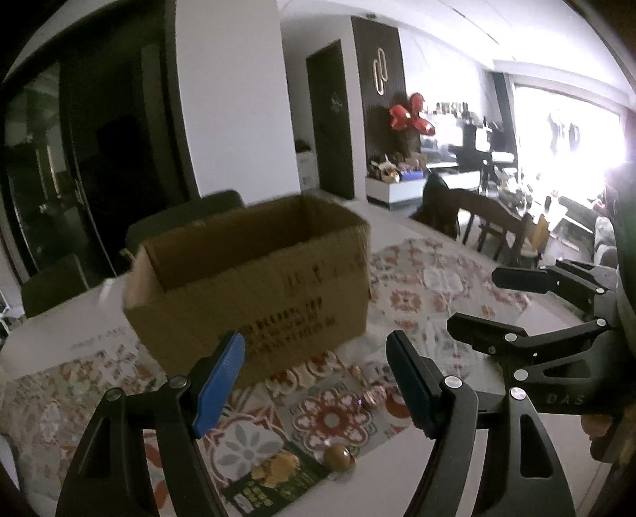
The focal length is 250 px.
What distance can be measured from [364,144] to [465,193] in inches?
82.29

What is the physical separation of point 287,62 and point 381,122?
6.842 ft

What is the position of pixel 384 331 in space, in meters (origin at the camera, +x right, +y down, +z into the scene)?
(0.090, 0.079, 0.302)

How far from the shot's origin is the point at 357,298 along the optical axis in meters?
0.256

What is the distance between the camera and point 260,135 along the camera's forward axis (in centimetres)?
119.5

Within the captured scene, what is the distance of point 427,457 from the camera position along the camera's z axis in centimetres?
15.8

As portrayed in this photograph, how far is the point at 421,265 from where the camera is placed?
0.415 meters

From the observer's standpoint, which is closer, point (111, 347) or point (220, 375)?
point (220, 375)

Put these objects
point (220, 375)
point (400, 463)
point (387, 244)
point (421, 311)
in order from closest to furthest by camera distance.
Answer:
1. point (220, 375)
2. point (400, 463)
3. point (421, 311)
4. point (387, 244)

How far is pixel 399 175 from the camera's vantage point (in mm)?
2198

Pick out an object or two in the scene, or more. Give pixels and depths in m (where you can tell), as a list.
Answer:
- bright window (565,131)
- round brown snack (338,457): 0.164 m
- open cardboard box (254,286): 0.189 m
- patterned tablecloth (429,286): 0.364 m
- dark green snack packet (270,477): 0.152 m

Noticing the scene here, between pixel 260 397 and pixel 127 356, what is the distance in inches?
9.68

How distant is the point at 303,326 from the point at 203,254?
0.540 ft

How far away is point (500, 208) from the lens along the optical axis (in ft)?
1.595

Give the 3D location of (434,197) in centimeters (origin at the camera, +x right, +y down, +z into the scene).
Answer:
(37.1, -22.8, 67.3)

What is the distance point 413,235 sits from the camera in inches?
20.20

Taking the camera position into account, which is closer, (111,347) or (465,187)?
(111,347)

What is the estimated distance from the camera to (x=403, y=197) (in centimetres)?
233.4
